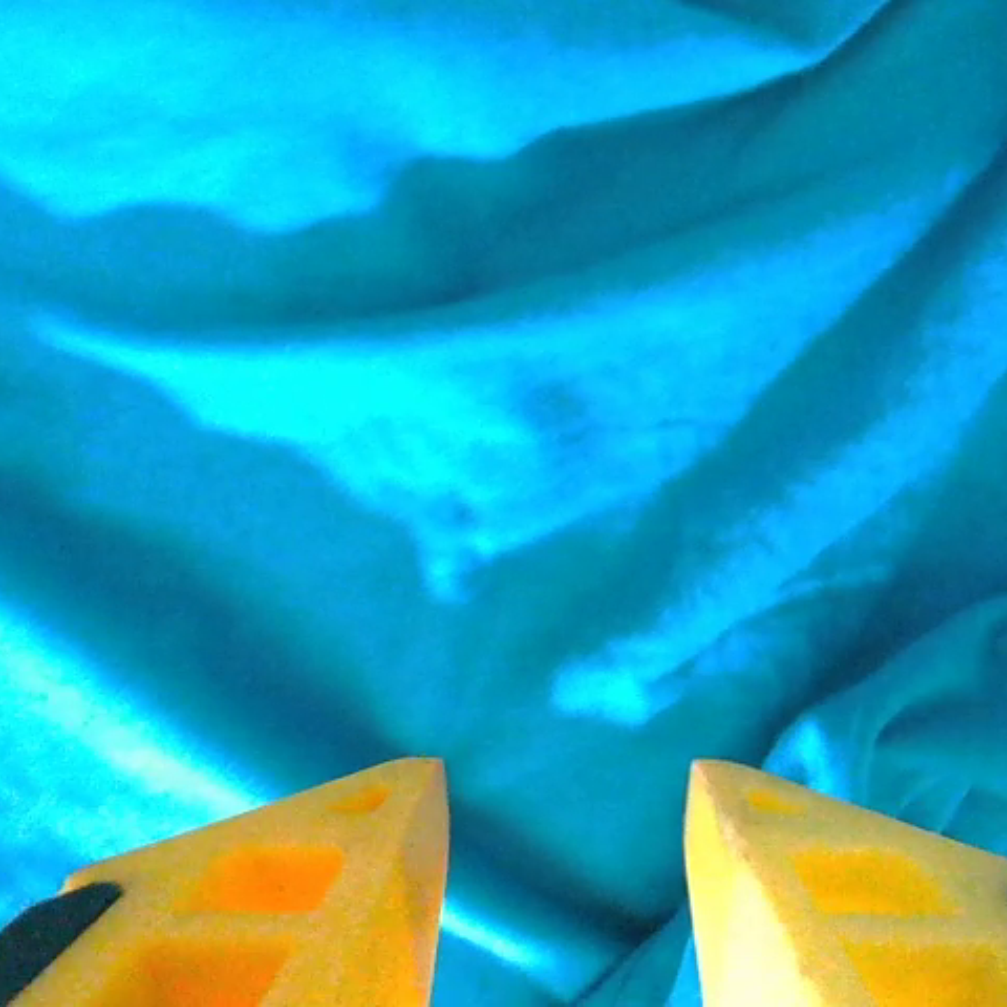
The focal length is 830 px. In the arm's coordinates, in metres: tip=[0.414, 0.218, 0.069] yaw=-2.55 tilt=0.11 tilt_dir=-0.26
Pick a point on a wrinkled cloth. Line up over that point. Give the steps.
Wrinkled cloth: at (571, 399)
Going straight down, the gripper lands at: (588, 600)
Error right in the image ≈ -0.002 m
Error up in the image ≈ 0.034 m
Image right, in the arm's axes = (cos(yaw), sin(yaw)) = (cos(-2.55), sin(-2.55)) = (-0.830, -0.558)
Image up, in the arm's axes = (-sin(yaw), cos(yaw)) = (0.558, -0.830)
Move = error right × image right + error up × image up = -0.002 × (-0.830, -0.558) + 0.034 × (0.558, -0.830) = (0.021, -0.027) m
Target = tip + move = (0.414, 0.218) + (0.021, -0.027) = (0.435, 0.191) m
Distance to move = √(0.021² + (-0.027)²) = 0.034 m
Lined up already (within 0.02 m)? 0.034 ≥ 0.02, so no
